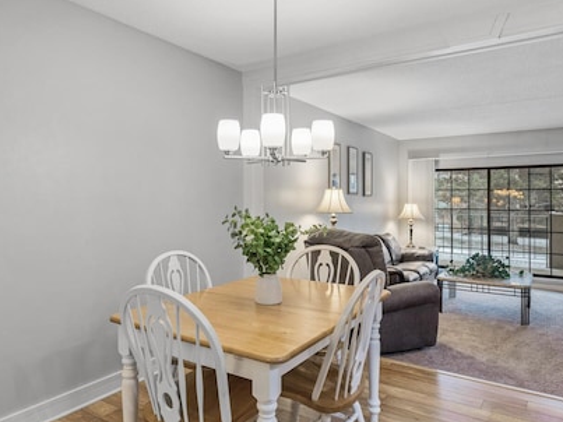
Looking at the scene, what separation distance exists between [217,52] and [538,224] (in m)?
6.08

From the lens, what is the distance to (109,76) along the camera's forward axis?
8.99ft

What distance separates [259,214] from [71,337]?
6.20 ft

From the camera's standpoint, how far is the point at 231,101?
3.79 metres

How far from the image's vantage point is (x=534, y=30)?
268 cm

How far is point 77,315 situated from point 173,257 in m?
0.70

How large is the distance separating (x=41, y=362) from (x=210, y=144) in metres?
1.98

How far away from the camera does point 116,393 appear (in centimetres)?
280

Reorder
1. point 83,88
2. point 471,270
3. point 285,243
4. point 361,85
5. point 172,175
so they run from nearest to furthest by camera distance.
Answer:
point 285,243 → point 83,88 → point 172,175 → point 361,85 → point 471,270

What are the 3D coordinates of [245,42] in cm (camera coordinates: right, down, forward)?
(-28, -126, 321)

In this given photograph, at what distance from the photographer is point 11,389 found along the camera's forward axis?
2271 millimetres

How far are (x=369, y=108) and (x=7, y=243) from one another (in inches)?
169

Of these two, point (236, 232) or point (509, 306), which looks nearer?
point (236, 232)

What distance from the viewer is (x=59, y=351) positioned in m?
2.50

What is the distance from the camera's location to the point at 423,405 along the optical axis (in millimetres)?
2680

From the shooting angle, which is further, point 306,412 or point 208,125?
point 208,125

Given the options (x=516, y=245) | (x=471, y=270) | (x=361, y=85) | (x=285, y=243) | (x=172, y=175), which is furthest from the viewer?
(x=516, y=245)

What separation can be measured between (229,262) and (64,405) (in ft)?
5.54

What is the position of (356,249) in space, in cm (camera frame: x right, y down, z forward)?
(63, 33, 370)

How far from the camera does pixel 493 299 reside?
5.78 metres

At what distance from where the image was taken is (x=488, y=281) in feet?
16.4

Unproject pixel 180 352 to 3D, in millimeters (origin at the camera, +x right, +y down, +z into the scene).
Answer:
(-350, 488, 1469)

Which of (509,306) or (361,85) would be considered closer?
(361,85)
